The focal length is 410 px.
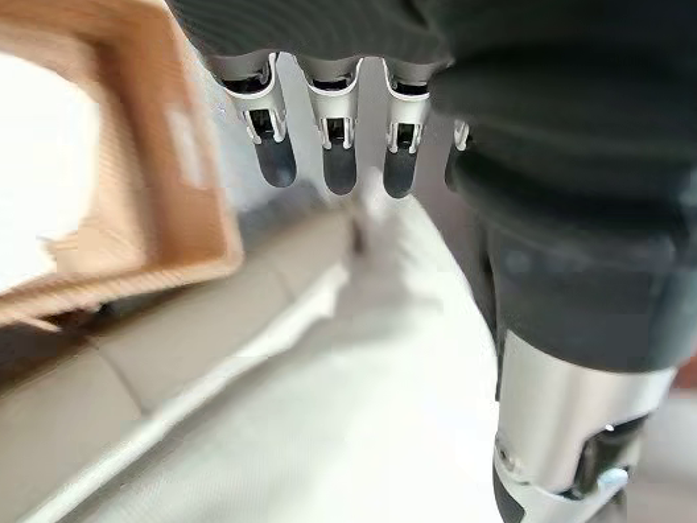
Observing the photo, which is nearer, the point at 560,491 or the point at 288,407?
the point at 560,491

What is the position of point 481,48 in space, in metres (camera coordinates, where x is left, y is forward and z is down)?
(-0.018, 0.058, -0.029)

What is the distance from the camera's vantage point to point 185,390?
43.1cm

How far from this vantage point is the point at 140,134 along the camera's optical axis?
1.725ft

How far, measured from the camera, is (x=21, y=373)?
1.274ft

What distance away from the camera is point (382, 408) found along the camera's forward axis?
44.7cm

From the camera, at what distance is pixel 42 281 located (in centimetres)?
42.4

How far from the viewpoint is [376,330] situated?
55.5 centimetres

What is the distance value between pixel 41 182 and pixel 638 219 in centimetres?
50.8

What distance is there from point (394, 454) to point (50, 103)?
510mm

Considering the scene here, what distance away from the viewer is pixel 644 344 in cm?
6.9

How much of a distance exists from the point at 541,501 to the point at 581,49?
107 millimetres

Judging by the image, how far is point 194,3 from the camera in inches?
3.14

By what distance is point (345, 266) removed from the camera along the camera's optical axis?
0.705 m

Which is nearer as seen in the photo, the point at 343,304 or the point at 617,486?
the point at 617,486

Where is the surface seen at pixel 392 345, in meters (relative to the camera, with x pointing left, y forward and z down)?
(-0.059, 0.532, 0.109)

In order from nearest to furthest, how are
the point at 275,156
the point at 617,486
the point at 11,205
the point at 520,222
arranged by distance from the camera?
the point at 520,222 → the point at 617,486 → the point at 275,156 → the point at 11,205

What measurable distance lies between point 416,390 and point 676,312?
17.96 inches

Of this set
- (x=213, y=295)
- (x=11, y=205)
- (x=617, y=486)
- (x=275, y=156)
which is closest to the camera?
(x=617, y=486)

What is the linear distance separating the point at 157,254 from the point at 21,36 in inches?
10.02

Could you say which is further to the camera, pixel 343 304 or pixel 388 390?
pixel 343 304

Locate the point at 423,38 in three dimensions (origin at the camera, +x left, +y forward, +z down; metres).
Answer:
(-0.013, 0.074, -0.039)

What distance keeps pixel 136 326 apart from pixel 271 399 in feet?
0.521
